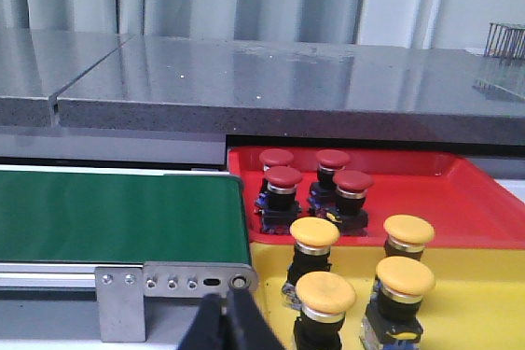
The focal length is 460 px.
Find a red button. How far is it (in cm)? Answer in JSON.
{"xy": [350, 180], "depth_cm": 44.3}
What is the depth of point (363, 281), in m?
0.43
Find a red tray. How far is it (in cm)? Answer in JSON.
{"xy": [436, 187], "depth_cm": 61.5}
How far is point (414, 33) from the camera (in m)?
1.16
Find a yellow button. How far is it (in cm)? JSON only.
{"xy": [323, 291], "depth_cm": 29.3}
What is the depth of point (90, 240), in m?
0.35
